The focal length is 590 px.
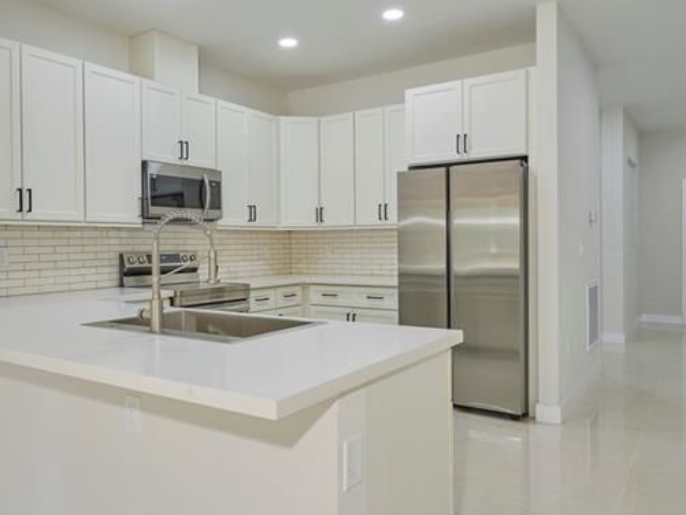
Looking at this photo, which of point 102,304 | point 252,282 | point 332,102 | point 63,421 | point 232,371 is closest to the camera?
point 232,371

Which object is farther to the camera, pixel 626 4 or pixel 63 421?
pixel 626 4

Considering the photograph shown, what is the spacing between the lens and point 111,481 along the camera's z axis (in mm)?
1927

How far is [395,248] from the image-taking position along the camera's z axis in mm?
5484

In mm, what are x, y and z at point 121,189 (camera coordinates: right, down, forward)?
(-1458, -447, 3717)

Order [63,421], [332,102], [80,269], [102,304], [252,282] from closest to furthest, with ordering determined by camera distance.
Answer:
[63,421] < [102,304] < [80,269] < [252,282] < [332,102]

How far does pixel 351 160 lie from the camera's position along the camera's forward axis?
5.19m

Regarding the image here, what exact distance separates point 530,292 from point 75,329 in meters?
3.03

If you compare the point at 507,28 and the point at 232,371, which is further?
the point at 507,28

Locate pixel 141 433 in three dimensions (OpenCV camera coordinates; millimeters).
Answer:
(-639, 548, 1834)

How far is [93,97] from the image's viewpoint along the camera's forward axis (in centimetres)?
353

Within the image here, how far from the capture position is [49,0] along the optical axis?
11.4 feet

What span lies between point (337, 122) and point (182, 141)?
61.5 inches

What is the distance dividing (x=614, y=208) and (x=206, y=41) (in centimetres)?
500

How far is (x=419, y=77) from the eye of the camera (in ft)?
17.4

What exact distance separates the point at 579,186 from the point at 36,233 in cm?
400

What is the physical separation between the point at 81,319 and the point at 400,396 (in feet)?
4.48

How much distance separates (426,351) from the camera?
1825mm

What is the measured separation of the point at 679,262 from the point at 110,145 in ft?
26.2

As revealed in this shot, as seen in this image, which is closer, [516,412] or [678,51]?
[516,412]

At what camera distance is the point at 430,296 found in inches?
171

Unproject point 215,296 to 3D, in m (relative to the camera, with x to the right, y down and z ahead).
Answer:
(-0.85, 0.25, 3.83)

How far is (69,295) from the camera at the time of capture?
3.73m
